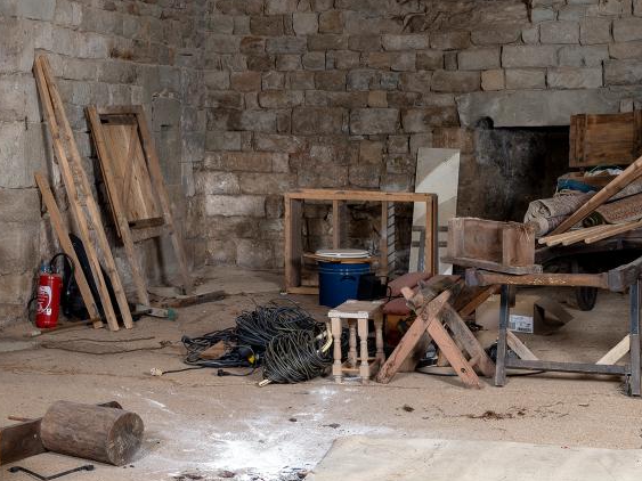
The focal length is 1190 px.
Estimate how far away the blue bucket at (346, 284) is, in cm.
737.1
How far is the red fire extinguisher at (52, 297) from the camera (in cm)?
694.9
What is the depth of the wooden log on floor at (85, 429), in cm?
428.9
